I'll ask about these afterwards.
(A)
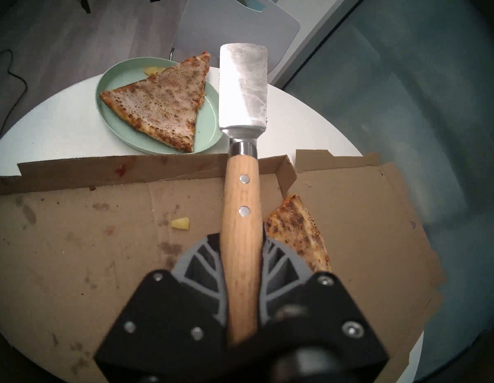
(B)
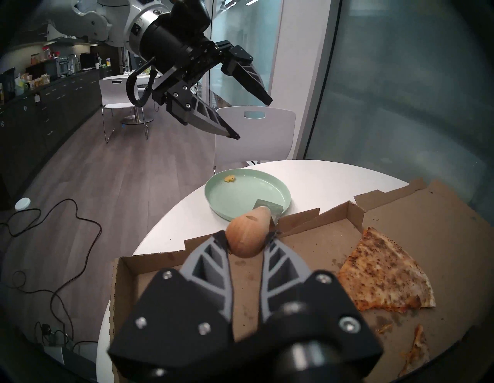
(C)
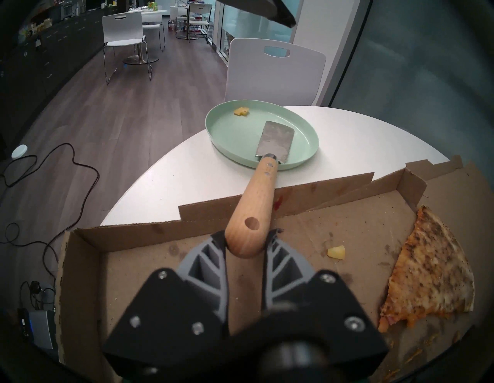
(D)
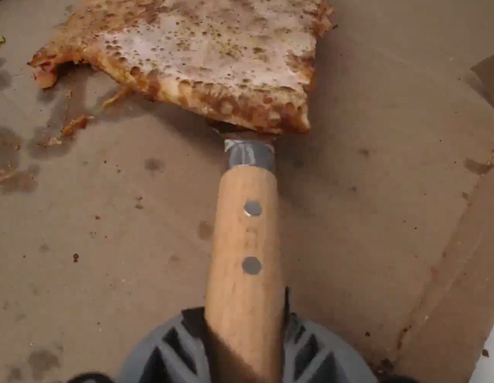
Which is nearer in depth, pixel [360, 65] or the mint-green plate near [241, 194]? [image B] the mint-green plate near [241, 194]
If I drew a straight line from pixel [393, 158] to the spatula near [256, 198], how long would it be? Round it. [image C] 38 cm
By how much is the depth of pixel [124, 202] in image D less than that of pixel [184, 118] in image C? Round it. 150 cm
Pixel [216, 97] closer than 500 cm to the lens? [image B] yep
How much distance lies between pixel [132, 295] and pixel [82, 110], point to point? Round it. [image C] 229 cm
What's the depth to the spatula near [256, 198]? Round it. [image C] 13 cm
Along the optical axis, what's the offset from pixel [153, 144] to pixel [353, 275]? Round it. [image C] -123 cm
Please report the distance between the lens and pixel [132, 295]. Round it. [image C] 14 cm
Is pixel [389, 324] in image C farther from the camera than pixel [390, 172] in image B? nope
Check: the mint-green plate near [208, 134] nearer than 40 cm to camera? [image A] yep
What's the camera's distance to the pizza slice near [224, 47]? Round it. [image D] 18 cm
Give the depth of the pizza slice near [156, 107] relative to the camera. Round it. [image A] 25 cm
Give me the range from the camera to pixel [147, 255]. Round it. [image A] 20 cm
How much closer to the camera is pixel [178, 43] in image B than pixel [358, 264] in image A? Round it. 16 cm
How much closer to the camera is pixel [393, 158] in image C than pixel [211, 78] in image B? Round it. 326 cm
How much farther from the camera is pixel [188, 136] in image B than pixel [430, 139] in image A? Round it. 217 cm
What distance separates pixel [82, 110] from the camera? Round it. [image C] 160 cm
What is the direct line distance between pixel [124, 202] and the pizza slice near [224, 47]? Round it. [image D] 10 cm
